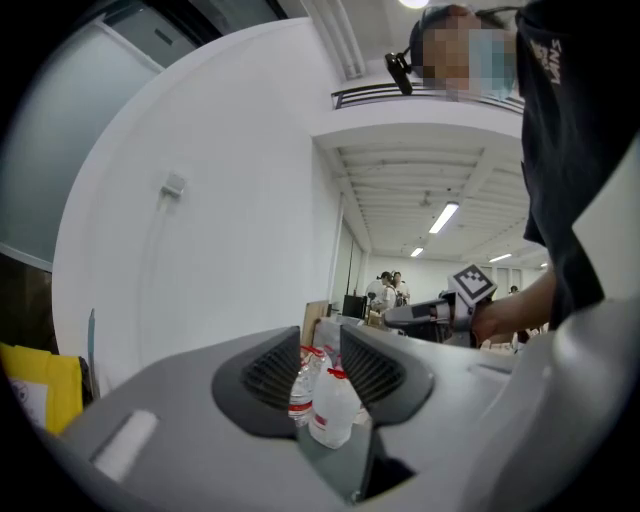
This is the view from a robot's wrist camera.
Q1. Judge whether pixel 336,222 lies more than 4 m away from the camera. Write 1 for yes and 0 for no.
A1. 0

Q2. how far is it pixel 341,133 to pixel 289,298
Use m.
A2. 1.64 m

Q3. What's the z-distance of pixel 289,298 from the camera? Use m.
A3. 1.26 m

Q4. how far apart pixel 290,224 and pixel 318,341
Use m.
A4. 1.36 m

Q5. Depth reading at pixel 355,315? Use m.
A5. 2.87 m

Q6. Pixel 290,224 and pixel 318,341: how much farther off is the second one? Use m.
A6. 0.43 m

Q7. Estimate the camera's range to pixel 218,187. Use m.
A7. 0.62 m

